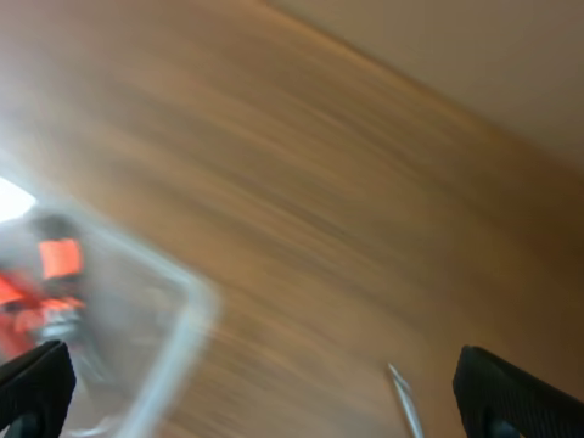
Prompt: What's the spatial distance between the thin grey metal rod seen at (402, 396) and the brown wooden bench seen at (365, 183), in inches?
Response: 9.1 inches.

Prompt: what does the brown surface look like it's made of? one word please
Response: wood

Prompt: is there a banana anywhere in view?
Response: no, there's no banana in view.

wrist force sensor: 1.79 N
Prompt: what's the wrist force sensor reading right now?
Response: the wrist force sensor reads 1.79 N.

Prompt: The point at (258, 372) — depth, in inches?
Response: 15.2 inches.

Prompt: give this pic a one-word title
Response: workspace

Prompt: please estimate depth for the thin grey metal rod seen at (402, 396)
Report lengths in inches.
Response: 16.5 inches.

